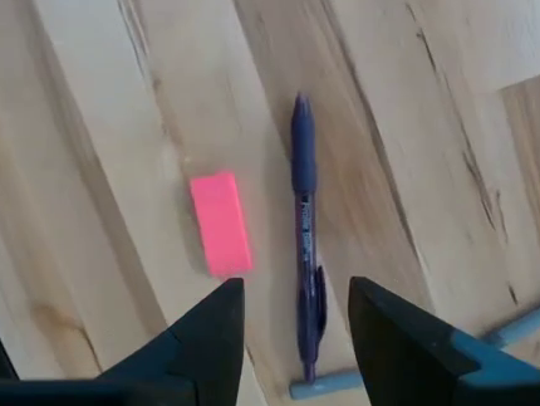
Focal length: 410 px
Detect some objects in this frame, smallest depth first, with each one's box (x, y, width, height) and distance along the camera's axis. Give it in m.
1. pink eraser: [190, 171, 62, 107], 0.194 m
2. dark blue pen: [291, 94, 36, 288], 0.200 m

